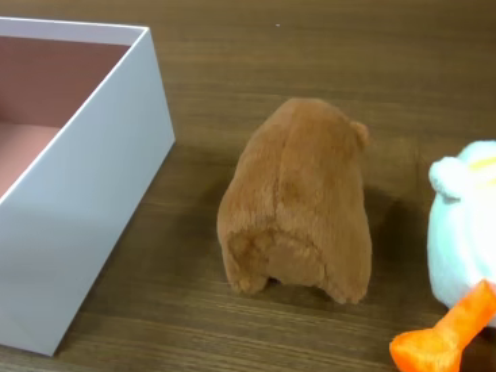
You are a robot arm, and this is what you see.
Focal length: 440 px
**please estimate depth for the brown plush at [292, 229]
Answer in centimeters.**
Roughly 20.5 cm.

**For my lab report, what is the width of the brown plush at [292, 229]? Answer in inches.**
It measures about 2.9 in.

